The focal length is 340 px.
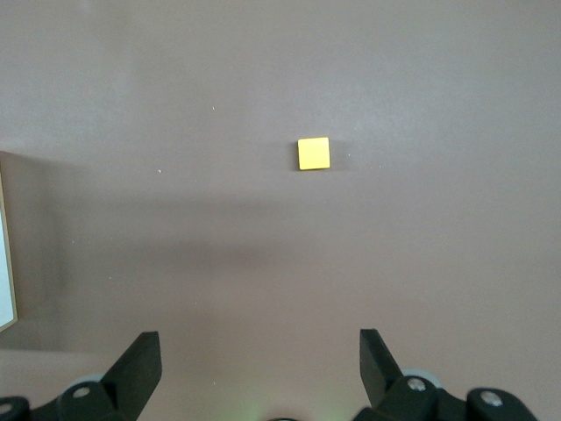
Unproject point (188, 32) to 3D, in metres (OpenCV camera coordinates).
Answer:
(-0.162, -0.309, 0.581)

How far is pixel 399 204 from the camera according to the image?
0.61 metres

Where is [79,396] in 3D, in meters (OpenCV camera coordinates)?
(-0.061, 0.056, 0.101)

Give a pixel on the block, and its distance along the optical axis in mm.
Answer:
[315, 153], 564 mm

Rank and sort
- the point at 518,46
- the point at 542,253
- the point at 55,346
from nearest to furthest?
1. the point at 518,46
2. the point at 542,253
3. the point at 55,346

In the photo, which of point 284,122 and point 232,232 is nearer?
point 284,122

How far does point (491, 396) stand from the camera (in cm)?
9.5

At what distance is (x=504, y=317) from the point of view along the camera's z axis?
633 millimetres

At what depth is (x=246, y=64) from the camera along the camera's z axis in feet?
1.92

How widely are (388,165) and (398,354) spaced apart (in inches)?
14.54

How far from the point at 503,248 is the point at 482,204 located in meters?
0.09

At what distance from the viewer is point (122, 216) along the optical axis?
25.48 inches

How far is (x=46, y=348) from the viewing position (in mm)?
709

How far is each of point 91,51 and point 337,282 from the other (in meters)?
0.61

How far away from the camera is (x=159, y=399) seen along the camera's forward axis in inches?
28.04

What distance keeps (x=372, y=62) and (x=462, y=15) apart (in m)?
0.16

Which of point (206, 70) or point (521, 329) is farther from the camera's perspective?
point (521, 329)

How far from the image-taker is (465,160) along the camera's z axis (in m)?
0.59
